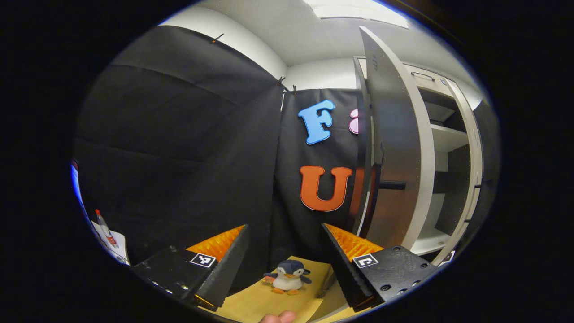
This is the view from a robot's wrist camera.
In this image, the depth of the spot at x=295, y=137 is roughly 39.1 inches.
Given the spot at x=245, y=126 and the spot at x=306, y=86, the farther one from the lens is the spot at x=306, y=86.
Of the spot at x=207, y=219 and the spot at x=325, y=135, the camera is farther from the spot at x=325, y=135.
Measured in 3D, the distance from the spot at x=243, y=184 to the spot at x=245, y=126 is 13.9 inches.
